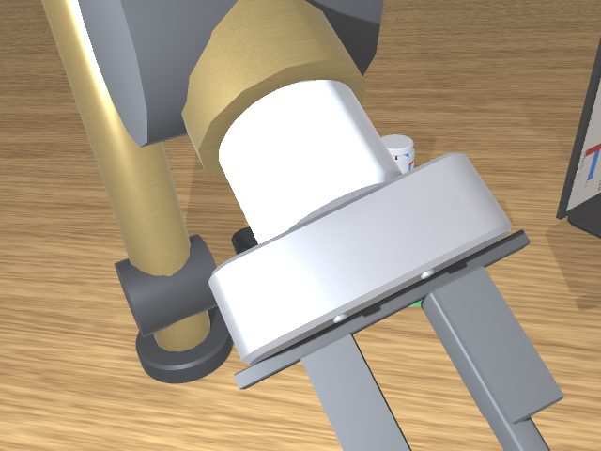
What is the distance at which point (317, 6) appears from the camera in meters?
0.207

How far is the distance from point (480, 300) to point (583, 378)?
0.585 metres

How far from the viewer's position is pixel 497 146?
1.212 metres

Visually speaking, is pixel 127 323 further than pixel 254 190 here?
Yes

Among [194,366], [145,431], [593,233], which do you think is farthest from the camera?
[593,233]

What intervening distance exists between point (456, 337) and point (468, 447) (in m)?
0.476

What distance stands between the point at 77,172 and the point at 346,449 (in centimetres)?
124.9

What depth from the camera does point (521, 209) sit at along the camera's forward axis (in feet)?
3.207

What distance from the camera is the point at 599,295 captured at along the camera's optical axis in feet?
2.512

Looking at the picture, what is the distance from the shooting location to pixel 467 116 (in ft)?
4.518

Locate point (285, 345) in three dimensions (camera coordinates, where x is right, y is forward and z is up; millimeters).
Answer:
(-5, 176, -42)

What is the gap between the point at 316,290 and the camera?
17.1 cm

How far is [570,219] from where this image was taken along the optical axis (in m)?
0.922

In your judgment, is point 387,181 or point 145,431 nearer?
point 387,181

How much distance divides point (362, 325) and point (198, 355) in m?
0.533

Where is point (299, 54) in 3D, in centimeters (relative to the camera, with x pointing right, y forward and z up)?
(-0.1, 18.4, 6.2)

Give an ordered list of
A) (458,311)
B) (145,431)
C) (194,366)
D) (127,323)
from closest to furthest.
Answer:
1. (458,311)
2. (145,431)
3. (194,366)
4. (127,323)

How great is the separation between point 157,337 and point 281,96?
0.567 meters

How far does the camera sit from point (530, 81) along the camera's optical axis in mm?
1571

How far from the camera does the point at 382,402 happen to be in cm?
16.4

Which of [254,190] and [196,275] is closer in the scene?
[254,190]

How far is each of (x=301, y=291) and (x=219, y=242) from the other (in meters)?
0.797

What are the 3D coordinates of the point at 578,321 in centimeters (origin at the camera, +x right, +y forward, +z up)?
(40.0, 72.4, -13.8)
